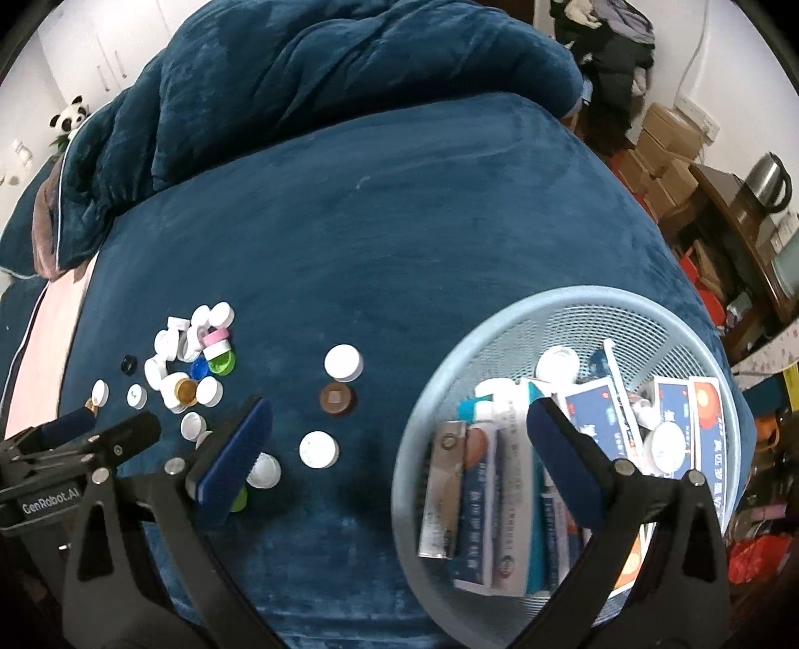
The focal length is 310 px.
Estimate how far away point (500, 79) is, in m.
0.407
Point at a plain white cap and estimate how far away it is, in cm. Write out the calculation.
Location: (342, 361)
Endpoints: (332, 348), (355, 378)
Size in the image = sqrt((355 - 332)^2 + (378 - 348)^2) = 38 px
Actual size: about 3.1 cm
Distance from the camera = focal length * actual size / size in the image = 310 * 3.1 / 38 = 25.3 cm
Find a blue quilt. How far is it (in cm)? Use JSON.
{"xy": [389, 228], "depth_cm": 31.0}
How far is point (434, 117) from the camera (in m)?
0.409
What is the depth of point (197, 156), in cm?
41.7
